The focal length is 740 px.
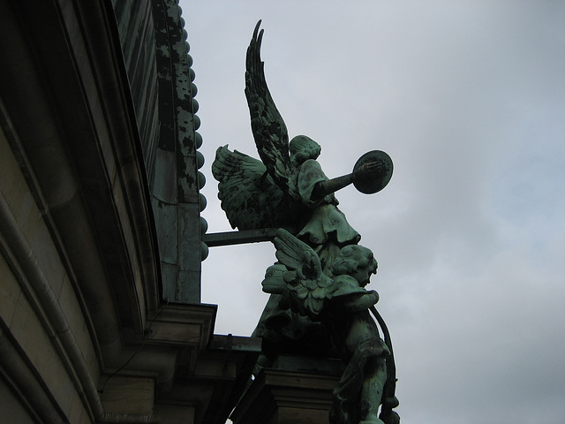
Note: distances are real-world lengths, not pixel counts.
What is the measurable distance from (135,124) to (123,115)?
0.25 metres

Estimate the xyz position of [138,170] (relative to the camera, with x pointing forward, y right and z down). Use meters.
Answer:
(4.92, -0.96, -0.28)

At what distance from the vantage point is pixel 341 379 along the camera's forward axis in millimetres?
6555

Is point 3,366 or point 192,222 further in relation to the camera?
point 192,222

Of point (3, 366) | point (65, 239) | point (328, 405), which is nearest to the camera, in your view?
point (3, 366)

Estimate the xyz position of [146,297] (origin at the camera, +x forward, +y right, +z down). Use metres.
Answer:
(5.75, -1.06, 0.66)

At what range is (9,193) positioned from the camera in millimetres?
3641

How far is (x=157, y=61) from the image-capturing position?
9.27 m

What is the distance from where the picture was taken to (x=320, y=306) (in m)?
6.81

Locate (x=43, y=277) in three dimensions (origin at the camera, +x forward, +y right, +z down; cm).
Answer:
(401, -129, 36)

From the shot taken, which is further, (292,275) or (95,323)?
(292,275)

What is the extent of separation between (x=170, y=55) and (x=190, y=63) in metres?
0.49

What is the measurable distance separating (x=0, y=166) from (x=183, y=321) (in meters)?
2.79

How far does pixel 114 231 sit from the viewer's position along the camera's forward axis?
478 cm

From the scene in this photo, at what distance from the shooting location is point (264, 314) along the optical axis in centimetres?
791

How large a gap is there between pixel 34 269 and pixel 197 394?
298 centimetres

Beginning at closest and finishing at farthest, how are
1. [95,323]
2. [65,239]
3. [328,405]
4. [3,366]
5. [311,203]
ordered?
[3,366] → [65,239] → [95,323] → [328,405] → [311,203]

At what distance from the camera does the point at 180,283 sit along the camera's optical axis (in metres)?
7.73

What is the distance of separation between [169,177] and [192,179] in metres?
0.28

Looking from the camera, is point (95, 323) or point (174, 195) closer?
point (95, 323)

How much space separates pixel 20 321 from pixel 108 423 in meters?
1.95

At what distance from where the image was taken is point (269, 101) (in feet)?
29.9

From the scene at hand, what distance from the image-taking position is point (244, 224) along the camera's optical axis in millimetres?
9000
